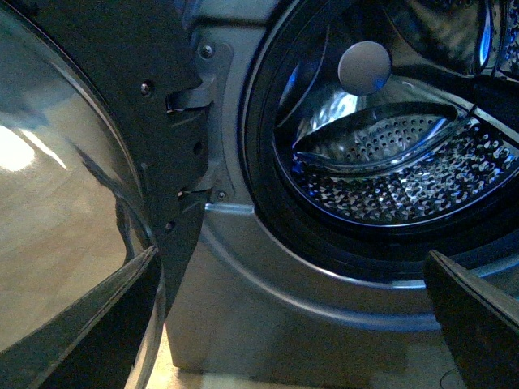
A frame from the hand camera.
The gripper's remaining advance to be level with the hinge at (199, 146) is 20.4 centimeters.
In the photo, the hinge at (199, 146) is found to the left of the gripper.
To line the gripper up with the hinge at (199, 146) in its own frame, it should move 6.5 centimeters left and 4.0 centimeters down.
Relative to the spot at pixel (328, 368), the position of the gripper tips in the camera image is higher.
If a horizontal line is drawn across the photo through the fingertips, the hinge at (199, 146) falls above it.
